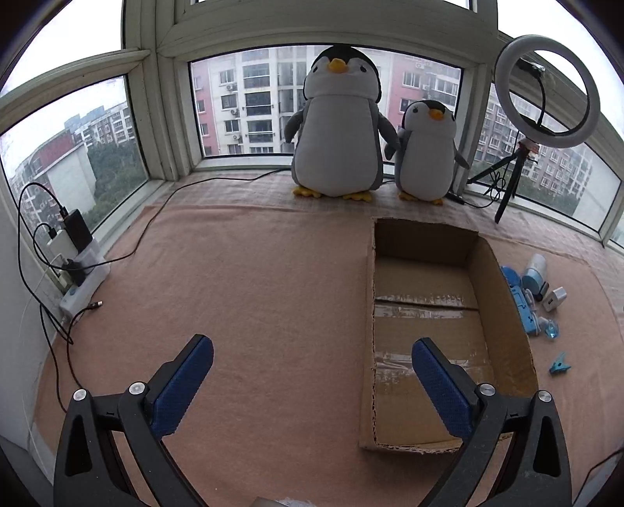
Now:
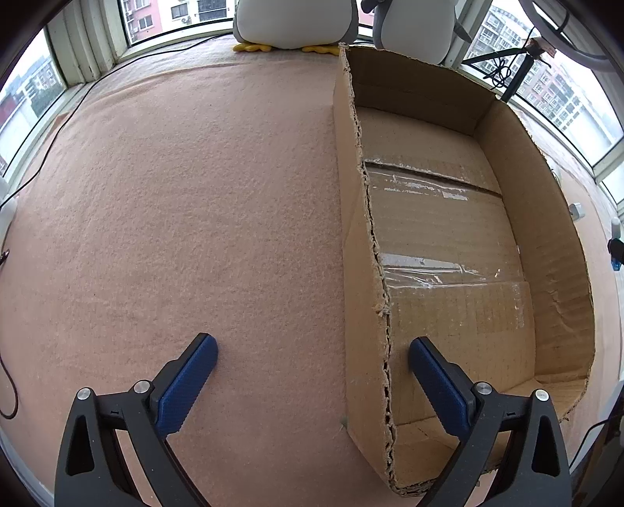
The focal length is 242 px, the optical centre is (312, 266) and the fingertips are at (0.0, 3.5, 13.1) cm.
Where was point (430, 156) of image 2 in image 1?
[426, 291]
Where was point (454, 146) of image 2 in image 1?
[446, 279]
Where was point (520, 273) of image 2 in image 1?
[486, 361]
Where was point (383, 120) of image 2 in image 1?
[396, 266]
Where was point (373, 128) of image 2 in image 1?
[388, 274]
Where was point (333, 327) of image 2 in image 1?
[355, 390]
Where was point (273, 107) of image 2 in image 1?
[326, 258]
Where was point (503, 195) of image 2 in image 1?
[479, 309]
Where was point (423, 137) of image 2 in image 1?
[423, 276]
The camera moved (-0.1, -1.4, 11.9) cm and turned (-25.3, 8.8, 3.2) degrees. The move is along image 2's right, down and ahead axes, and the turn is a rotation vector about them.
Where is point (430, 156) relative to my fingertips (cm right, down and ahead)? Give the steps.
In image 1: (426, 291)
Lens distortion: too large to triangulate
Depth ~ 16.4 cm
Right of the camera ~ 9.5 cm
Down from the camera ~ -8.8 cm
From the fingertips = (right, down, depth) - fingertips = (9.5, -8.8, 16.4) - (0.0, 3.5, 13.1) = (9.5, -12.3, 3.3) cm
Between the fingers? no
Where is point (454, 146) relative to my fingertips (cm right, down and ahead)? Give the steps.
In image 1: (446, 279)
Lens distortion: too large to triangulate
Depth ~ 17.6 cm
Right of the camera ~ 13.2 cm
Down from the camera ~ -11.1 cm
From the fingertips = (right, down, depth) - fingertips = (13.2, -11.1, 17.6) - (0.0, 3.5, 13.1) = (13.2, -14.6, 4.5) cm
Between the fingers? no
